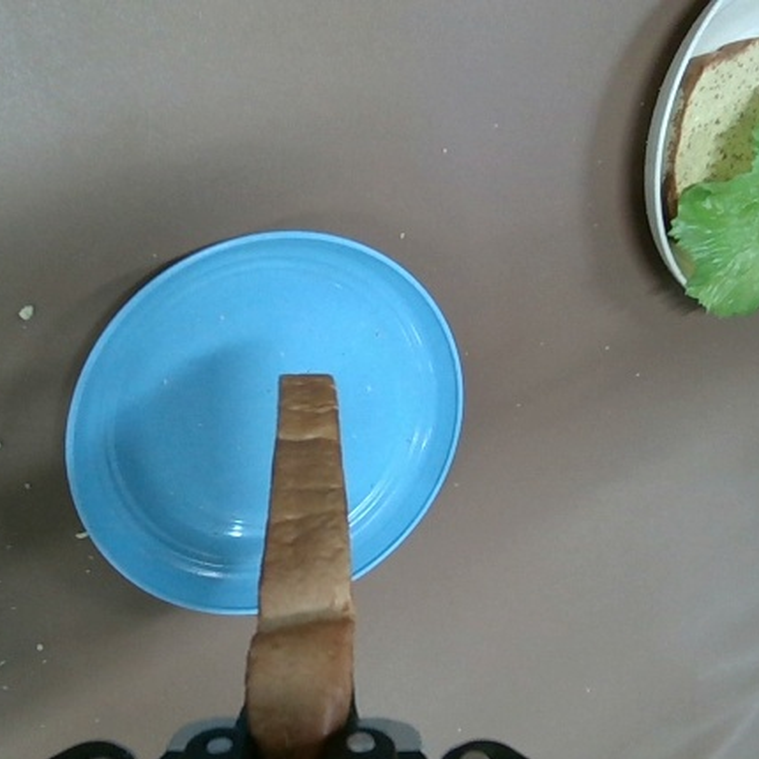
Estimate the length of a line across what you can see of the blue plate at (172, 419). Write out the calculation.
True size: about 19.6 cm
Edge pixels: (72, 482), (455, 354)
Apparent size = sqrt((455 - 72)^2 + (482 - 354)^2) = 404 px
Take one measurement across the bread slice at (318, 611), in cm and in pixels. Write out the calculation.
True size: about 1.8 cm
Edge pixels: (260, 610), (352, 612)
Apparent size = sqrt((352 - 260)^2 + (612 - 610)^2) = 92 px
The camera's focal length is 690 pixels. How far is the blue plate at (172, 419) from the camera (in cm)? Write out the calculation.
Depth = focal length * true size / apparent size = 690 * 19.6 / 404 = 33.5 cm
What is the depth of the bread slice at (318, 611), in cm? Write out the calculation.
Depth = focal length * true size / apparent size = 690 * 1.8 / 92 = 13.5 cm
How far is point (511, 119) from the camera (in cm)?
34.1
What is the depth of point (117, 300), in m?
0.30
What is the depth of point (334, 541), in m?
0.15
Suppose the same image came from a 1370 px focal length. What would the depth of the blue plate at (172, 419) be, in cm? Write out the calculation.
Depth = focal length * true size / apparent size = 1370 * 19.6 / 404 = 66.5 cm
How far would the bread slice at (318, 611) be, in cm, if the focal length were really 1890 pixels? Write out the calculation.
Depth = focal length * true size / apparent size = 1890 * 1.8 / 92 = 37.0 cm
